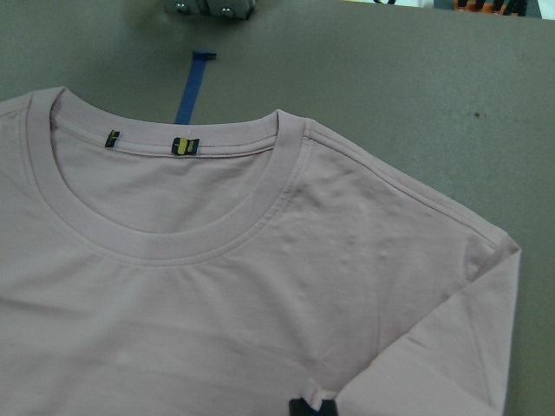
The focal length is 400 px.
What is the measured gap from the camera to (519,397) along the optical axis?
0.206 metres

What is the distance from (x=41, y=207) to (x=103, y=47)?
0.409 feet

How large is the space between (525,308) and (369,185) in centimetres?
10.9

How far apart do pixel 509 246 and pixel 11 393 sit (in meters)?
0.295

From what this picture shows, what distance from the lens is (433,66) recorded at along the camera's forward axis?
266 mm

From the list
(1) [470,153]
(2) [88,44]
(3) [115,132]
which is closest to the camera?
(1) [470,153]

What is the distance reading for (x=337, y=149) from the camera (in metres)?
0.253

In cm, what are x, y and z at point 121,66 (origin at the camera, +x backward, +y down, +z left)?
(-28.6, -10.0, 11.2)

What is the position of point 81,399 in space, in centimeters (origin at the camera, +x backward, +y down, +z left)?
(-22.2, 10.7, 10.9)

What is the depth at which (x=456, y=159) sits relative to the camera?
0.808ft

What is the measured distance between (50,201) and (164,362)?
0.128 metres

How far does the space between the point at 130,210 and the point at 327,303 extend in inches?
5.31

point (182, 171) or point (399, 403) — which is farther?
point (182, 171)

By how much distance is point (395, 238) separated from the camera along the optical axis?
0.235 meters

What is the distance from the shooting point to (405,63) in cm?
26.8

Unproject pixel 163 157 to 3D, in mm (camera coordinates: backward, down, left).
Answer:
(-262, -32, 75)

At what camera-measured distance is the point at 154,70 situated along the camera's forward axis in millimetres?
283

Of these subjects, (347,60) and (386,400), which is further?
(347,60)

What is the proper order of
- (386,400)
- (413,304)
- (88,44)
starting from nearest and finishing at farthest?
(386,400) < (413,304) < (88,44)

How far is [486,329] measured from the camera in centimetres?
21.7

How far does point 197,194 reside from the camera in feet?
0.830

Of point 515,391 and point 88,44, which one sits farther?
point 88,44

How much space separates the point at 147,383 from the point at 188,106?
174mm
